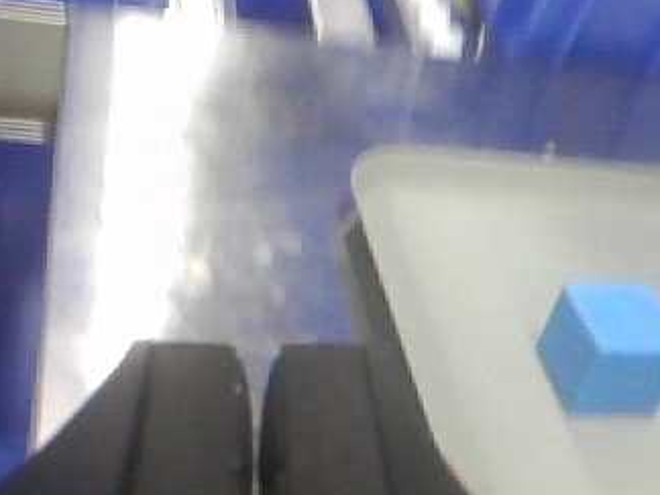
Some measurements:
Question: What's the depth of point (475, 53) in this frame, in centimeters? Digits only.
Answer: 61.2

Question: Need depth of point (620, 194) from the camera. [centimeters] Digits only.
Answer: 50.6

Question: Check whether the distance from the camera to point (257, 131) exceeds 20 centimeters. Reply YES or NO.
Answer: YES

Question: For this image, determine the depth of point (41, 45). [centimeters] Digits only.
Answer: 56.6

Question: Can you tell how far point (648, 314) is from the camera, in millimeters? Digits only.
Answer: 386

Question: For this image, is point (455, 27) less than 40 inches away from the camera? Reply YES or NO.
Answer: YES

